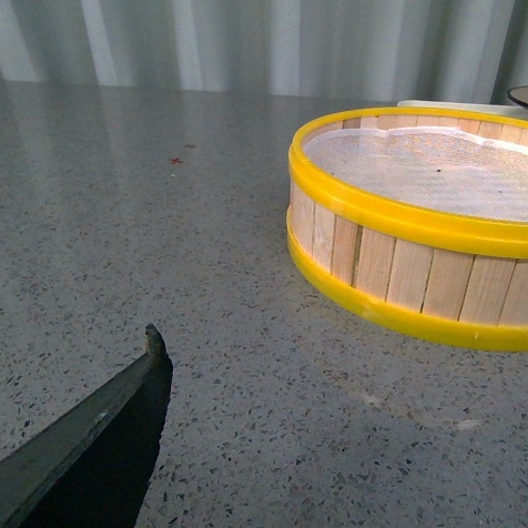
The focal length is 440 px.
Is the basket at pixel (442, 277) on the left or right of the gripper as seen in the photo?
right
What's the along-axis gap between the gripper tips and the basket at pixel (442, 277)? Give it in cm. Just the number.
9.5
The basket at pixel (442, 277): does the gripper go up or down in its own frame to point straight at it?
down
